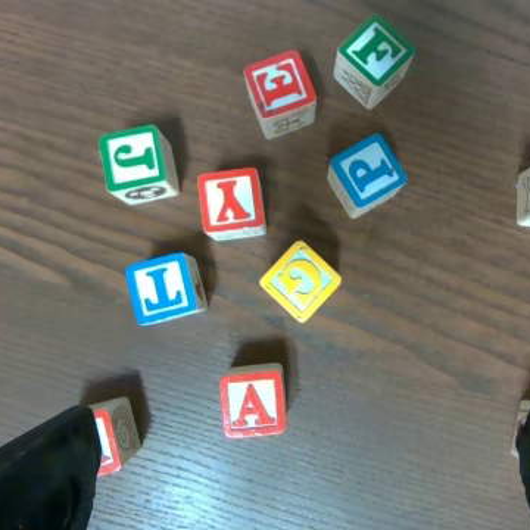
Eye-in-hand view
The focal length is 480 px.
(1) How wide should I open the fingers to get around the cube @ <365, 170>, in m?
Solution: Something like 0.035m.
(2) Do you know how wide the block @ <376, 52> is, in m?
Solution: Maybe 0.040m.
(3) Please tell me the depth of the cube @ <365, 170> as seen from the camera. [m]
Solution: About 0.240m.
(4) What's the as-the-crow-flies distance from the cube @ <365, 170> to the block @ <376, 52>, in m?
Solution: Straight line: 0.062m.
